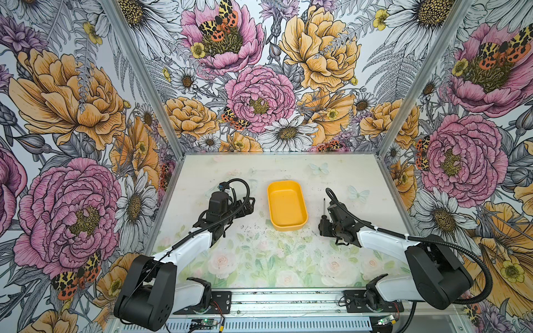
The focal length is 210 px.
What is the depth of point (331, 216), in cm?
76.0
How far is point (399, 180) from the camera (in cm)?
111.8
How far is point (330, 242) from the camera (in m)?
0.901
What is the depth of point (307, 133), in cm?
117.0
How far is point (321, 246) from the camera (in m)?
0.895
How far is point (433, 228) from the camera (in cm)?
88.7
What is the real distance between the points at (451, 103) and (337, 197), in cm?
55.2
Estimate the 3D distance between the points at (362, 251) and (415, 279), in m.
0.422
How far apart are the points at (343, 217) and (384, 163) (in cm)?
71.5
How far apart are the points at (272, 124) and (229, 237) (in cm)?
60.8
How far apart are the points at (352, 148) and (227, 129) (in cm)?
74.5
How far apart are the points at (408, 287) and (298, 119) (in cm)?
83.3
